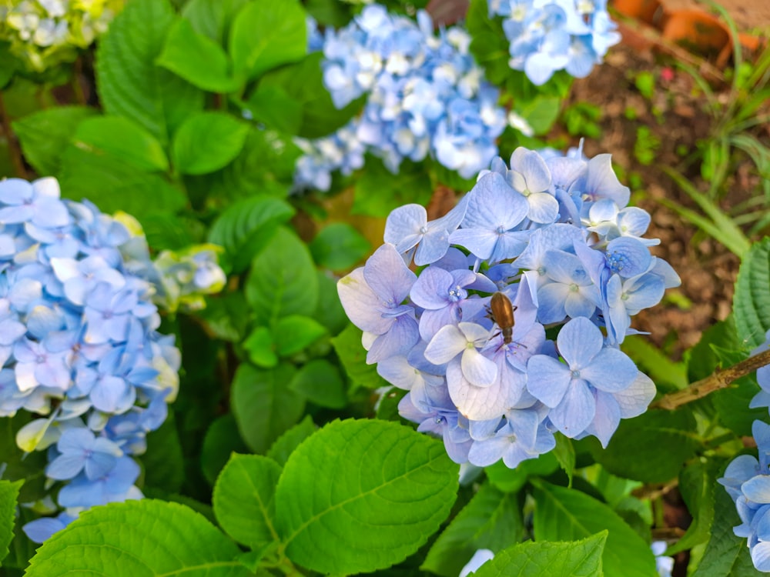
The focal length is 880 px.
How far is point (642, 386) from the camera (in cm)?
37.1
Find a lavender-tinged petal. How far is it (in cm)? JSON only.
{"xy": [362, 303], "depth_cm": 37.1}
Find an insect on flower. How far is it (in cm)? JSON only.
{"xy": [503, 315], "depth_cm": 33.5}
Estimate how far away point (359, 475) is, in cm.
42.3
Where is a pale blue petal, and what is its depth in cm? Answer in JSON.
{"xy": [574, 409], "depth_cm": 36.3}
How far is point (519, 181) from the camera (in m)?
0.377
